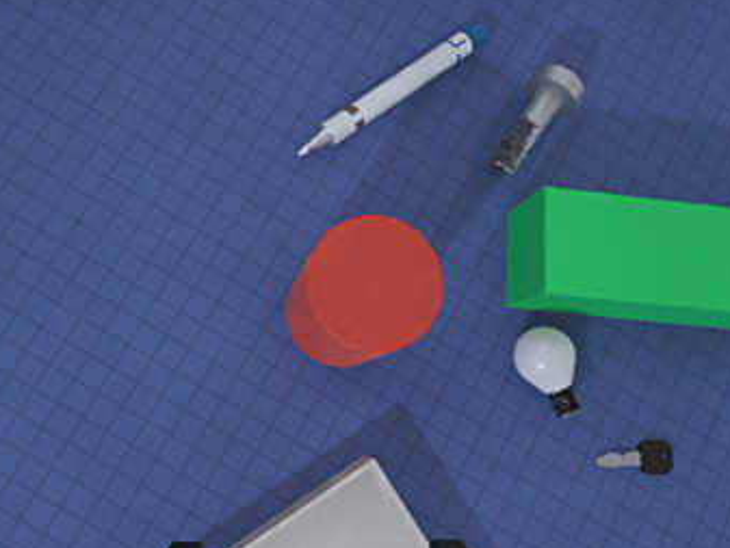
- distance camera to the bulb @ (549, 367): 14.5 in
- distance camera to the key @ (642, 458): 15.6 in
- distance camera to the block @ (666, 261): 14.6 in
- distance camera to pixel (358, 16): 16.4 in
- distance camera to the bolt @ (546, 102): 15.9 in
